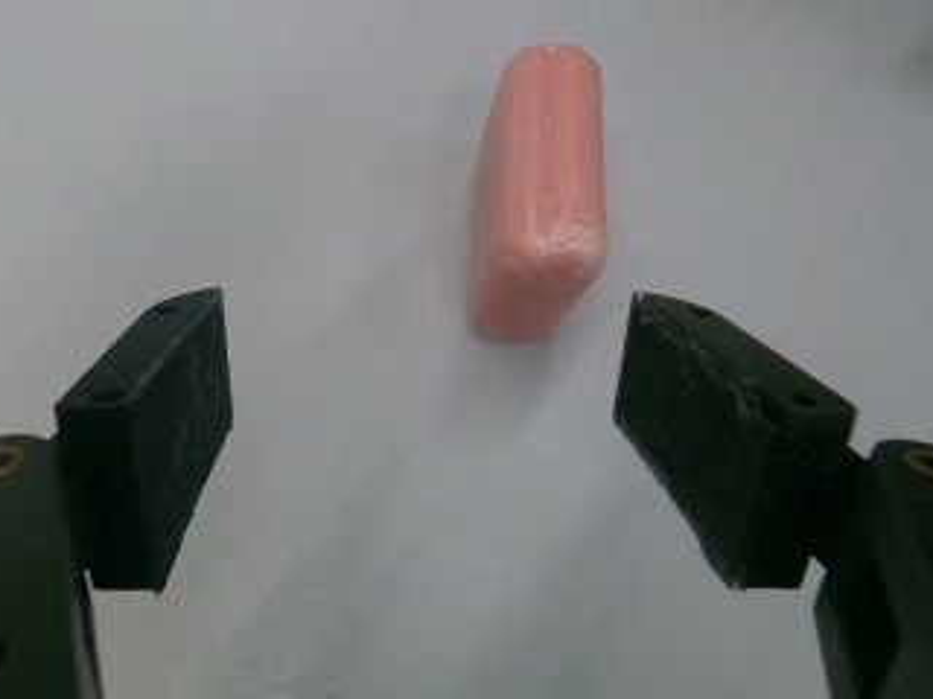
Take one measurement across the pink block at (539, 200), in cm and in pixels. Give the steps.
Actual span ≈ 8.6 cm
Edge pixels: (539, 45), (539, 339)
Apparent span = 339 - 45 = 294 px
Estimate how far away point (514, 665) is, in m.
0.171
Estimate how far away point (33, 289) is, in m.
0.206
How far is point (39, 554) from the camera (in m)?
0.059
